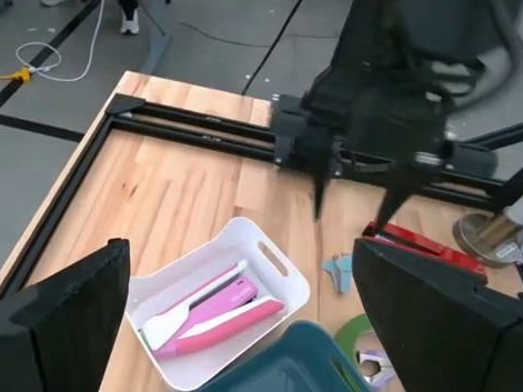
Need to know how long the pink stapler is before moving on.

147 mm

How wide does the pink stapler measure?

66 mm

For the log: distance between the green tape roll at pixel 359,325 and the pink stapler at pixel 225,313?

179 mm

